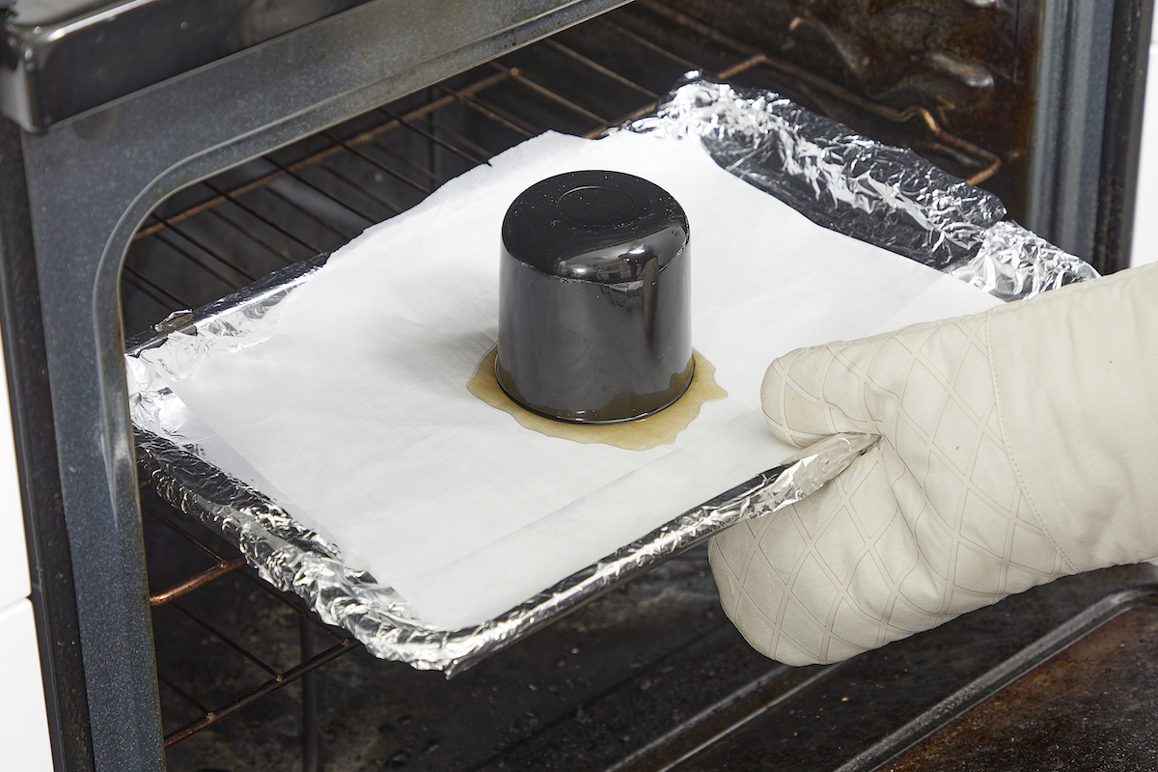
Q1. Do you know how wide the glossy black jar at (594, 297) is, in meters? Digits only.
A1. 0.079

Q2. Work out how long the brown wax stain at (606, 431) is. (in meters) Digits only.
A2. 0.111

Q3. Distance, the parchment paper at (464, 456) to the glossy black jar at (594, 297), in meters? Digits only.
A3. 0.090

